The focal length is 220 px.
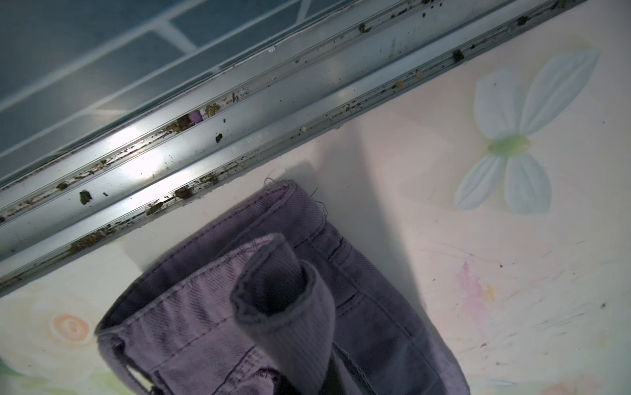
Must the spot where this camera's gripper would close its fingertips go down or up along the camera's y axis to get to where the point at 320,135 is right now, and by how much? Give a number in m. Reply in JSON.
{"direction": "up", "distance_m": 0.096}

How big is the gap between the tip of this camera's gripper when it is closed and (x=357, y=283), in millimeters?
93

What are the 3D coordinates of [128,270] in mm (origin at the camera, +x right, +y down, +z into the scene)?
(-122, 36, 149)

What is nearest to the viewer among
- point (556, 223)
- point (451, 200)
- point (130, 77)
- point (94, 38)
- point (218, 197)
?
point (94, 38)

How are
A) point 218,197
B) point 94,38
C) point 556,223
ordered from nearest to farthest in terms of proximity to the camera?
point 94,38 → point 218,197 → point 556,223

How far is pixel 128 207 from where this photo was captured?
0.514 ft

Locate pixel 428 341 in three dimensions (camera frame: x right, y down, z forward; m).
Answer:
(0.116, 0.116, 0.214)

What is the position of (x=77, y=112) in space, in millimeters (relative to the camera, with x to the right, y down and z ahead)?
(-113, -47, 109)

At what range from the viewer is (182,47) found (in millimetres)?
101

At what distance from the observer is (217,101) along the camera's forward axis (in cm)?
15.7

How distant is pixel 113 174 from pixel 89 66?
101 mm

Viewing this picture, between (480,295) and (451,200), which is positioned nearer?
(451,200)

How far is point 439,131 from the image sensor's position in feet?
0.485

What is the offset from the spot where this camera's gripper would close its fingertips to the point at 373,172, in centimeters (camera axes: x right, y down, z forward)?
(4.6, -7.7, 5.8)

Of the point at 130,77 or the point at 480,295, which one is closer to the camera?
the point at 130,77

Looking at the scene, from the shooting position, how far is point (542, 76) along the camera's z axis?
0.474 ft

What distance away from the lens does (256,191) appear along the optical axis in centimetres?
14.5

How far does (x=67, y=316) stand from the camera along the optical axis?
0.154 m

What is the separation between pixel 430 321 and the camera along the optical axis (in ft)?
0.700

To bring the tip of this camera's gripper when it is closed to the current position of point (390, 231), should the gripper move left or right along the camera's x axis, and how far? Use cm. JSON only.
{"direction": "right", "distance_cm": 6.4}

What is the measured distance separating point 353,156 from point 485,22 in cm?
12.3

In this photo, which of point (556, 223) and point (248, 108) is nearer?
point (248, 108)

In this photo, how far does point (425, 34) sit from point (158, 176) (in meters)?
0.215

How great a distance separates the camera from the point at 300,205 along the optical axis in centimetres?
15.0

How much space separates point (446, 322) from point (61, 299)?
1.030 ft

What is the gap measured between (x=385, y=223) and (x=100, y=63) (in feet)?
0.565

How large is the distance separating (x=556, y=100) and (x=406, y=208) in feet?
0.394
